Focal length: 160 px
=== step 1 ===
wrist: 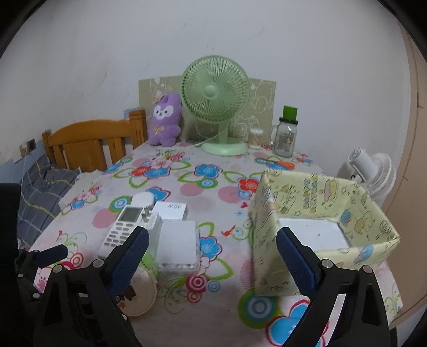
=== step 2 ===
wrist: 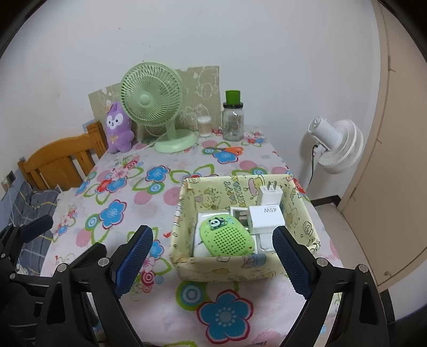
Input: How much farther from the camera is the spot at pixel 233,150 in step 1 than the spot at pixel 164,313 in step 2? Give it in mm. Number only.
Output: 355
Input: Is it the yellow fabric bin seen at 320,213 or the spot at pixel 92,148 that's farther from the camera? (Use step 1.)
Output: spot at pixel 92,148
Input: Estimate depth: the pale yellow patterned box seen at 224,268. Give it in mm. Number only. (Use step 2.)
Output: 171
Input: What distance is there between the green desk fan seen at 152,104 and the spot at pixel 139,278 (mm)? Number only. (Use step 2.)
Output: 434
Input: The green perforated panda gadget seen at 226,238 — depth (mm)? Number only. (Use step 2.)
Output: 247
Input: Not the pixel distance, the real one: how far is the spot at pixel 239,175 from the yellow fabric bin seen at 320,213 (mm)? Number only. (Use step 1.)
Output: 230
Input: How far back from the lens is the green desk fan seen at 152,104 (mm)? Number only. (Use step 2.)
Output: 410
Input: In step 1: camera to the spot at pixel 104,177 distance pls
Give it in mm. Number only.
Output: 396
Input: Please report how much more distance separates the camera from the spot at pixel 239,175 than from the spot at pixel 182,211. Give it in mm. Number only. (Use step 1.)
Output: 166
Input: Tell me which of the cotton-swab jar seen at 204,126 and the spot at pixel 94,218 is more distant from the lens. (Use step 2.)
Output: cotton-swab jar seen at 204,126
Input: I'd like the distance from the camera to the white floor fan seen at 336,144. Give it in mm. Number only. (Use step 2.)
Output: 565
